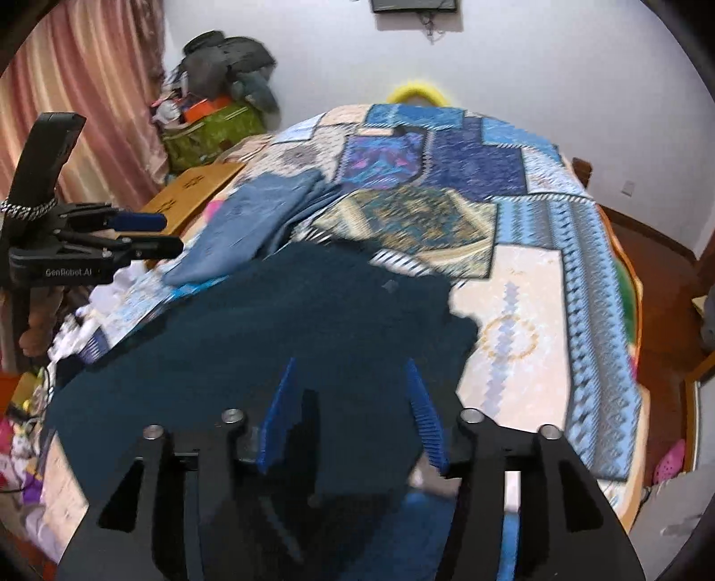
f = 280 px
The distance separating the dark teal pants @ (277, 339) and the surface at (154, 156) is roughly 193.6 cm.
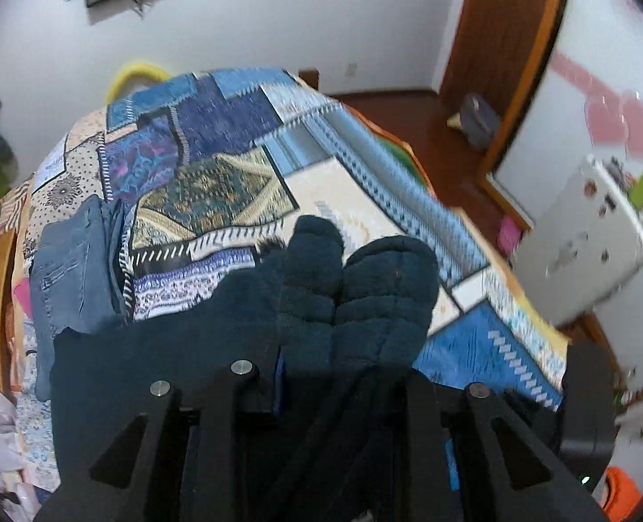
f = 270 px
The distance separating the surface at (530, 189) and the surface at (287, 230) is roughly 125.4 cm.
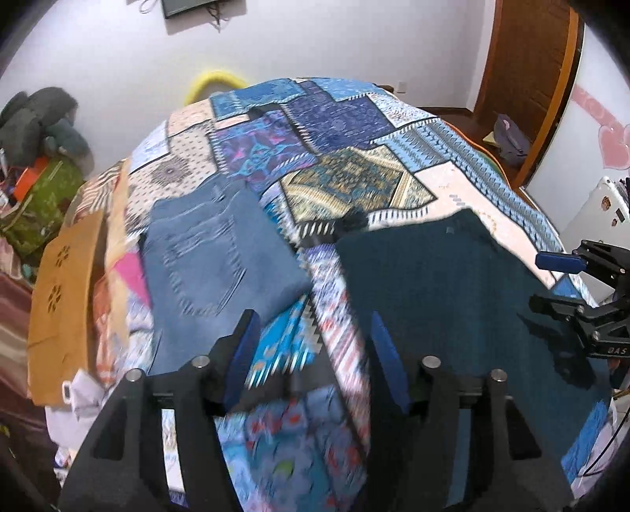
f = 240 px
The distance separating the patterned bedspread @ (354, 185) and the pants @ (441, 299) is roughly 22.2 cm.
